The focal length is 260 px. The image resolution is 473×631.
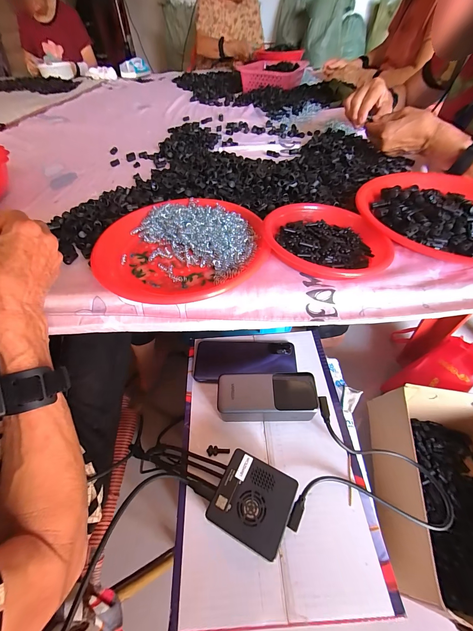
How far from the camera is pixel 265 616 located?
9.93 inches

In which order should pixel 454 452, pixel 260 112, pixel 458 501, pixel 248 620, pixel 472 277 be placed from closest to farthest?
pixel 248 620
pixel 472 277
pixel 458 501
pixel 454 452
pixel 260 112

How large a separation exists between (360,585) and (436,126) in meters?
0.673

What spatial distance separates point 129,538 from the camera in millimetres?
542

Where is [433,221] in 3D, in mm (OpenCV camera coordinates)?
(270, -129, 361)

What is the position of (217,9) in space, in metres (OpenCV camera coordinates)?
(-0.096, -1.557, 1.338)

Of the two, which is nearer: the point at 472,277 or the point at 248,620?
the point at 248,620

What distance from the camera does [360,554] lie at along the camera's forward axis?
0.279 meters

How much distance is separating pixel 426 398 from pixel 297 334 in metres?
0.391

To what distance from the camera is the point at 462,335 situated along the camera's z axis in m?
0.714

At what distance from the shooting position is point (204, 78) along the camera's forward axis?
3.715 feet

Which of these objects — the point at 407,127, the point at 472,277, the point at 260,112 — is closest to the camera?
the point at 472,277

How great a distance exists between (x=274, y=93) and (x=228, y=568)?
46.67 inches

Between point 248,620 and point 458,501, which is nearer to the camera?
point 248,620

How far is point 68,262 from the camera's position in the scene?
36.5 centimetres

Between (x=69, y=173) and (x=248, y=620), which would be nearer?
(x=248, y=620)

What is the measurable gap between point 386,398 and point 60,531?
624mm

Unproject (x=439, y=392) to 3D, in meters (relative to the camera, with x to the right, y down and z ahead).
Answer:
(0.447, 0.169, 0.580)

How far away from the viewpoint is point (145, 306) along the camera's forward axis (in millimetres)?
319

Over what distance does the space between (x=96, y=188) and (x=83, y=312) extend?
1.139ft

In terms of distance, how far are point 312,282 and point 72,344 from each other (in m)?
0.328

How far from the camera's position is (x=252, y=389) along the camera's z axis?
35.3 centimetres

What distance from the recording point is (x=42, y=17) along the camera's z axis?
1411mm
